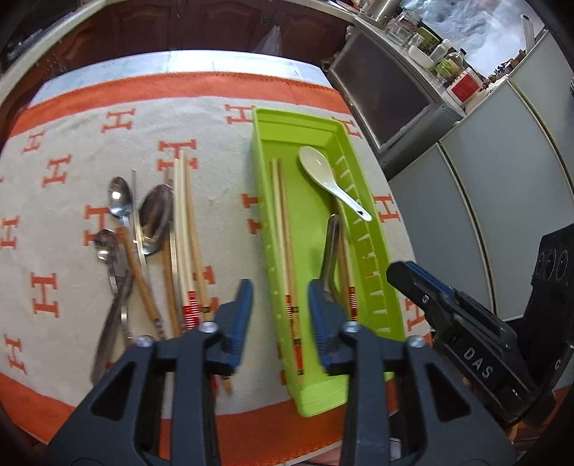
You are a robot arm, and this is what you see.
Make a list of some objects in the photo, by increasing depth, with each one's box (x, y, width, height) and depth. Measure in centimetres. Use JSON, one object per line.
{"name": "metal spoon", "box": [94, 229, 38, 118], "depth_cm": 15.5}
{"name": "wooden chopstick", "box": [115, 226, 46, 100], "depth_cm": 15.9}
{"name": "metal spoon", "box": [139, 184, 34, 72], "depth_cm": 17.2}
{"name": "metal spoon", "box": [108, 177, 25, 54], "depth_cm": 17.4}
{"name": "wooden chopstick", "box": [184, 156, 28, 164], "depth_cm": 17.5}
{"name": "wooden chopstick", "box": [331, 196, 27, 126], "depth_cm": 21.6}
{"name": "wooden chopstick", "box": [271, 158, 33, 225], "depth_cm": 23.1}
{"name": "green plastic tray", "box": [252, 108, 153, 309], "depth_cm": 25.6}
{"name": "metal spoon", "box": [298, 146, 74, 76], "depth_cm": 25.8}
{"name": "clear plastic bag", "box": [251, 25, 31, 32], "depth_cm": 72.2}

